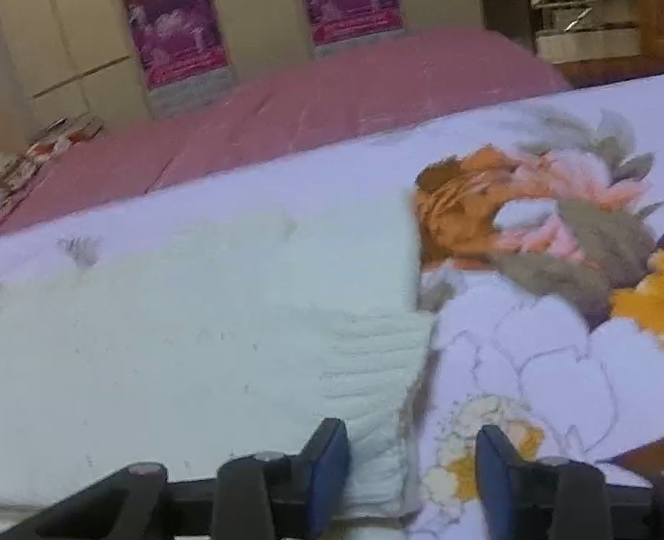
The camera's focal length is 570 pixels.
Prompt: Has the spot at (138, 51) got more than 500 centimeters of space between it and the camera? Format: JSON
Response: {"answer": false}

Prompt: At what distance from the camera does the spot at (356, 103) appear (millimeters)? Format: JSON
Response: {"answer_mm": 1318}

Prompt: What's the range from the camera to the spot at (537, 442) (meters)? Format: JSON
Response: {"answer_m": 0.153}

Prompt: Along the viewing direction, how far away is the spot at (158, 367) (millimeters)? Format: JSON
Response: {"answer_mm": 229}

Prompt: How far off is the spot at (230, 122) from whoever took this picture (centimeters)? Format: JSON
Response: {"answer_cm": 144.9}

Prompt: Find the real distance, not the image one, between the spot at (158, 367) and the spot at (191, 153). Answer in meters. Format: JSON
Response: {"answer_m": 1.149}

